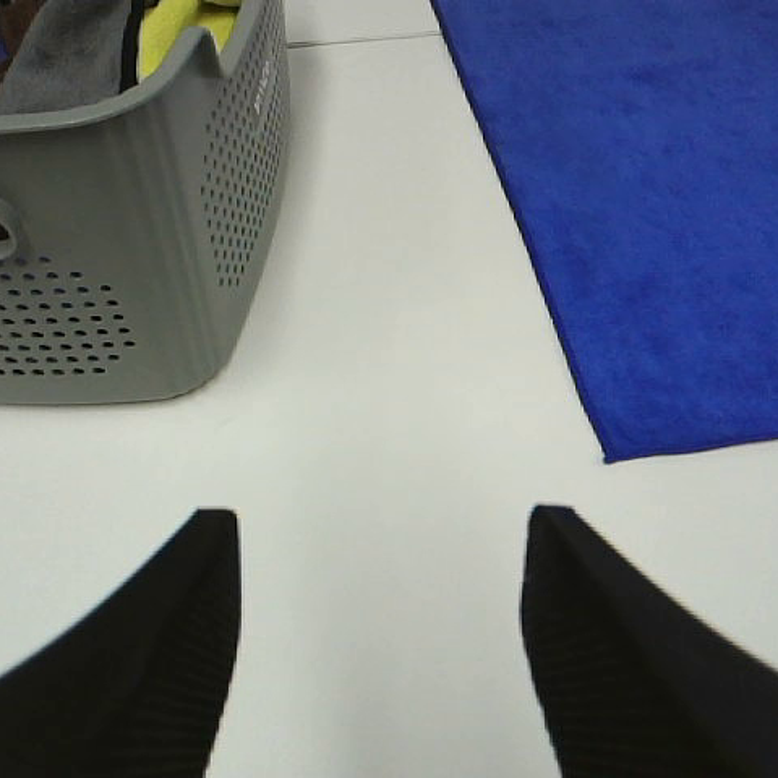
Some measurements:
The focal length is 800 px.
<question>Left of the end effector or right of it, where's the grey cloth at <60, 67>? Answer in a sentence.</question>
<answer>Relative to the gripper, the grey cloth at <60, 67> is on the left.</answer>
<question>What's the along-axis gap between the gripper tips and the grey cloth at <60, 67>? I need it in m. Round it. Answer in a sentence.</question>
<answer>Moving straight along its axis, the tool tip reaches the level of the grey cloth at <60, 67> after 0.35 meters.</answer>
